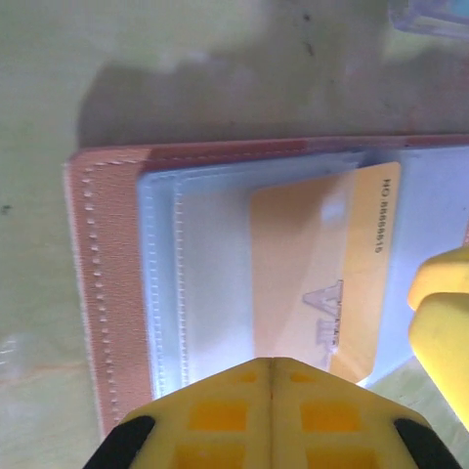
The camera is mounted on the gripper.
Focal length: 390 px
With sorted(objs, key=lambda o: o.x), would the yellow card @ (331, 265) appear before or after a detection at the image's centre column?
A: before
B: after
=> B
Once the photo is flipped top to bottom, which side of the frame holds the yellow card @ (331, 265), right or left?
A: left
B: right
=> B
